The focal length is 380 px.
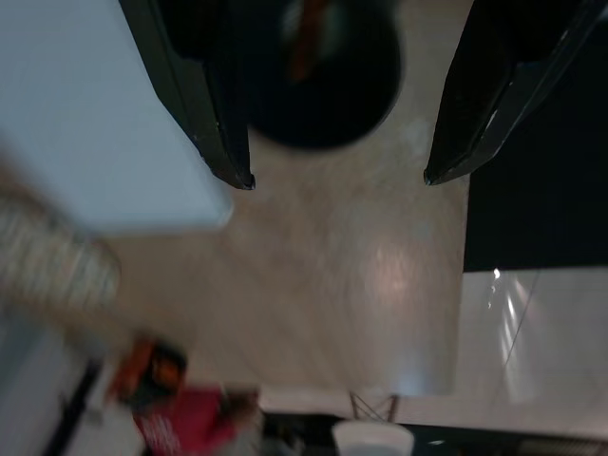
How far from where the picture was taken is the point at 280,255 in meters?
0.40

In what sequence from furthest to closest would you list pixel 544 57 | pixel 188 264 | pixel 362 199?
1. pixel 188 264
2. pixel 362 199
3. pixel 544 57

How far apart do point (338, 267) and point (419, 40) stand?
0.780 ft

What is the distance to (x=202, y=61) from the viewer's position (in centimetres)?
6.4

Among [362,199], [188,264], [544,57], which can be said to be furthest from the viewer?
[188,264]

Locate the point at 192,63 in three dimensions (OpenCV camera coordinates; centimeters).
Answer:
(-1.9, -2.8, 6.4)

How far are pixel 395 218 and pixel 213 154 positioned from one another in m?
0.27

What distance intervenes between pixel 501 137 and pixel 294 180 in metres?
0.24

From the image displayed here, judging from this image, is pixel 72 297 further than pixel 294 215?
Yes

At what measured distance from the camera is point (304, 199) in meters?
0.33

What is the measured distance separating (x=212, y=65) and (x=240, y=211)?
0.944 feet

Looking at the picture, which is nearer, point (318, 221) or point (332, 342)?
point (318, 221)

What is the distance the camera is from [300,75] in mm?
236

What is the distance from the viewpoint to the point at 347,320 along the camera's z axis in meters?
0.48

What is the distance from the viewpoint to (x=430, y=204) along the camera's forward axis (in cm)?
31.5

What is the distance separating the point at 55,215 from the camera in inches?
15.39

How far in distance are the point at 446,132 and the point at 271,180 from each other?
232 millimetres

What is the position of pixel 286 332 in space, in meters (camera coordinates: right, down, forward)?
(-0.028, 0.144, 0.536)

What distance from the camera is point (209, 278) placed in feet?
1.48

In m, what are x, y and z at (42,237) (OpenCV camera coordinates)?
(-0.292, 0.008, 0.414)

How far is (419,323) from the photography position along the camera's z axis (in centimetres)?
46.6

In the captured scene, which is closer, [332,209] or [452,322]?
[332,209]
